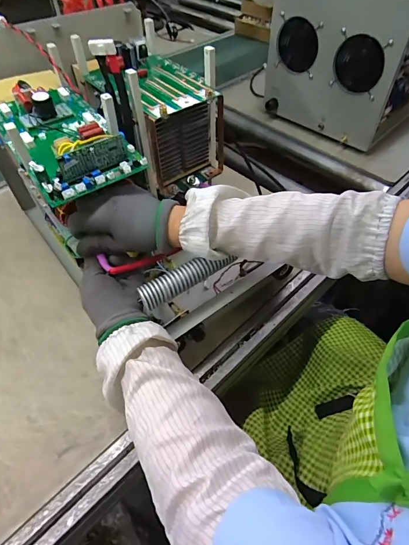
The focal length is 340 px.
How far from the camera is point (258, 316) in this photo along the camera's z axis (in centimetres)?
56.2

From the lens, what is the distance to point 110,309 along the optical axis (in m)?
0.413

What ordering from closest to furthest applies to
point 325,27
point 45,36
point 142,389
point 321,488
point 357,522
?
1. point 357,522
2. point 142,389
3. point 321,488
4. point 45,36
5. point 325,27

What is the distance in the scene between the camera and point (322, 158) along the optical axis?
0.868 m

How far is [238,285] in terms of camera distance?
0.498m

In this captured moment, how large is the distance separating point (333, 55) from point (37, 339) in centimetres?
83.0

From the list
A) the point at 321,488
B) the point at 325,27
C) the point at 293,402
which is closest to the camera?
the point at 321,488

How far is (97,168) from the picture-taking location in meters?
0.410

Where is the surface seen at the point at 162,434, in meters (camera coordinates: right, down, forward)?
(-0.037, 0.146, 0.310)

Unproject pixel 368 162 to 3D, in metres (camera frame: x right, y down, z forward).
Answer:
(0.399, -0.265, 0.817)

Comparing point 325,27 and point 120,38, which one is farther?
point 325,27

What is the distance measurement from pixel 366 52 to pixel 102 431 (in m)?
0.850

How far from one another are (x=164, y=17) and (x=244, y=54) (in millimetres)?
407

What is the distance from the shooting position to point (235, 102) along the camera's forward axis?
1.019m

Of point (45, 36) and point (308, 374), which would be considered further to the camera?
point (308, 374)

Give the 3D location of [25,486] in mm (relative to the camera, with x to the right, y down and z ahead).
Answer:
(-214, 257, 420)

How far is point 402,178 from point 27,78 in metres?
0.777

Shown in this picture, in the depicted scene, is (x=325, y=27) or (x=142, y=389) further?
(x=325, y=27)

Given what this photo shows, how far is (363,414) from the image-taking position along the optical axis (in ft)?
0.951

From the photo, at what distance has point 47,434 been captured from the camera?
456 millimetres

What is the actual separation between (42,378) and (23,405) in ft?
0.136

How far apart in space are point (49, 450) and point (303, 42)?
0.927m

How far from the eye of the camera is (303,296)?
0.579m
